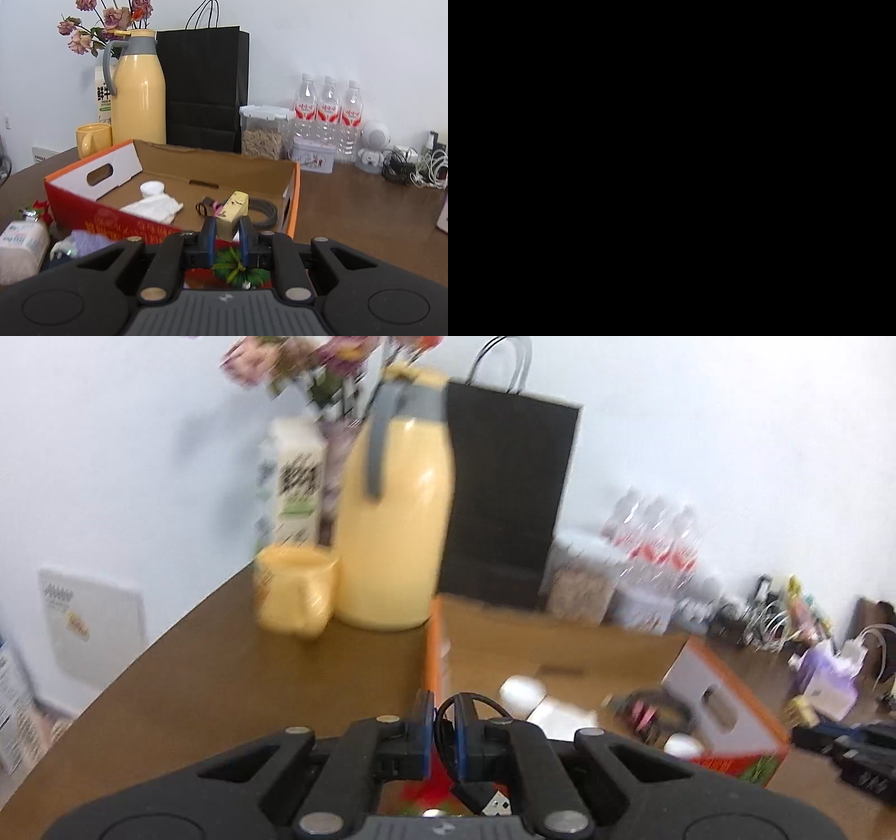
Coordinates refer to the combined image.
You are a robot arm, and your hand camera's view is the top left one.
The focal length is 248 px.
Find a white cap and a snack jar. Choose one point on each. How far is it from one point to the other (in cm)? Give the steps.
White cap: pixel (151, 189), depth ≈ 39.5 cm
Snack jar: pixel (261, 134), depth ≈ 56.8 cm
Difference in the image plane ≈ 23.4 cm
Depth difference = 56.8 - 39.5 = 17.3 cm
Total distance = √(difference in the image plane² + depth difference²) = √(23.4² + 17.3²) = 29.1 cm
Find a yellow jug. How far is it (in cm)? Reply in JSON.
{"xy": [139, 90], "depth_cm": 50.9}
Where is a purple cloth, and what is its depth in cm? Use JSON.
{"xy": [89, 241], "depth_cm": 18.7}
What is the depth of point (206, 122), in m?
0.623
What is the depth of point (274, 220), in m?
0.340
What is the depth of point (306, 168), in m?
0.557
